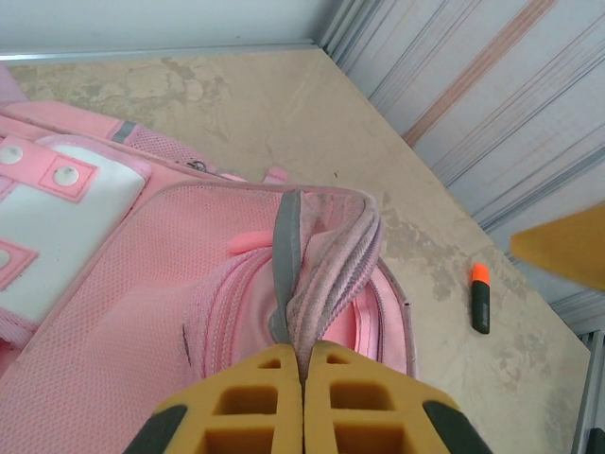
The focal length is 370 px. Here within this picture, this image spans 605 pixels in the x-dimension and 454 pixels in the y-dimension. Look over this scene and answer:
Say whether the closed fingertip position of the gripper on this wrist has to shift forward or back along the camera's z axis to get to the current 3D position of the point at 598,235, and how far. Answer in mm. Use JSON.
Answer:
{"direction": "forward", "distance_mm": 52}

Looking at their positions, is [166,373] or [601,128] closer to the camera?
[166,373]

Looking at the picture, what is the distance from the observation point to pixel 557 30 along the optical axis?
1.765 feet

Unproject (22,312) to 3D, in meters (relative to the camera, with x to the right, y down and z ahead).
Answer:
(-0.138, 0.042, 0.182)

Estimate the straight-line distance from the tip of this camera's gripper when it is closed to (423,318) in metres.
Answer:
0.396

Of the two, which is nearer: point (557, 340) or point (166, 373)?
point (166, 373)

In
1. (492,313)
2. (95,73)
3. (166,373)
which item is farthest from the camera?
(492,313)

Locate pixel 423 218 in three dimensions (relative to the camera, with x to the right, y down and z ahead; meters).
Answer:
(0.192, -0.014, 0.570)

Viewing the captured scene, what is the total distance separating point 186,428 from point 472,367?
18.51 inches

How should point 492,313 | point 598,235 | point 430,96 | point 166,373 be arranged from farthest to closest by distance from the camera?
point 430,96 → point 492,313 → point 166,373 → point 598,235

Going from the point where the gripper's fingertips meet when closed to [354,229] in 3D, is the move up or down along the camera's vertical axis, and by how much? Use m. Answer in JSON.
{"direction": "up", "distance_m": 0.034}

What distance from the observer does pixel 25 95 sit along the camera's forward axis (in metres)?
0.358

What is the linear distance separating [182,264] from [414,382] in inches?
7.28

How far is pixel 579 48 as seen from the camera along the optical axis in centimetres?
52.9

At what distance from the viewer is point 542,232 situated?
0.521 feet

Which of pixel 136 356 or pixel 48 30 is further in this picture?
pixel 48 30

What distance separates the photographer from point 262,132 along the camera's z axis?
0.497 meters

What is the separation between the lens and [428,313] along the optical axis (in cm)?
46.1

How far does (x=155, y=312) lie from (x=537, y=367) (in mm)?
528

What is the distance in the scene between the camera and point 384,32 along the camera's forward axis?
2.336 ft

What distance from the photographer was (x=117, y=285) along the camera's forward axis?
20.6 cm

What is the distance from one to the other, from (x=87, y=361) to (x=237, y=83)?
0.444 m

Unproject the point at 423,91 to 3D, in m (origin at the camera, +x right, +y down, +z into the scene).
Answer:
(0.236, -0.259, 0.703)

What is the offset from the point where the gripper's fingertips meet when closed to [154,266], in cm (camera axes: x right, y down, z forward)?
(-8.9, -1.1, 12.8)

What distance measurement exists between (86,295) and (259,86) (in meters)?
0.436

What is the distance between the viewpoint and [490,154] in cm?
66.2

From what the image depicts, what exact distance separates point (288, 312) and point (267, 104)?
19.28 inches
